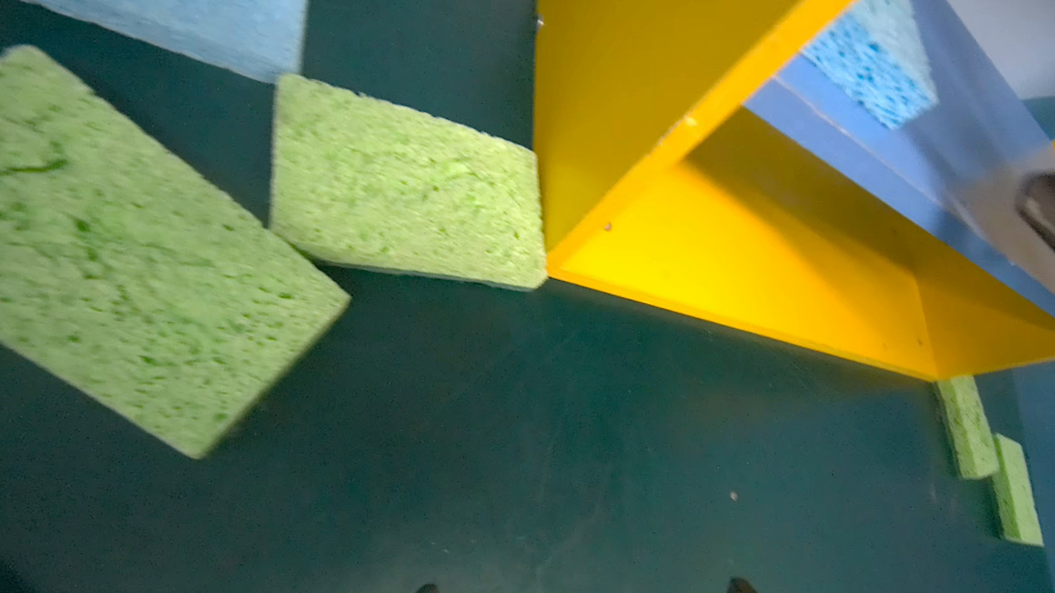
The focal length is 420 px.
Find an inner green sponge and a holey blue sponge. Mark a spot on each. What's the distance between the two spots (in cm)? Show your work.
Inner green sponge: at (400, 192), depth ≈ 18.7 cm
Holey blue sponge: at (867, 52), depth ≈ 14.2 cm
Gap across the image ≈ 17.8 cm
Depth gap = 18.7 - 14.2 = 4.5 cm
Straight-line distance = √(gap across the image² + depth gap²) = √(17.8² + 4.5²) = 18.4 cm
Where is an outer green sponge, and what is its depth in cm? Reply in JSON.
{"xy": [968, 425], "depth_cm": 46.7}
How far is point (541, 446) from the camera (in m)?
0.217
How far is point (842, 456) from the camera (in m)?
0.358
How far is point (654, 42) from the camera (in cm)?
15.7
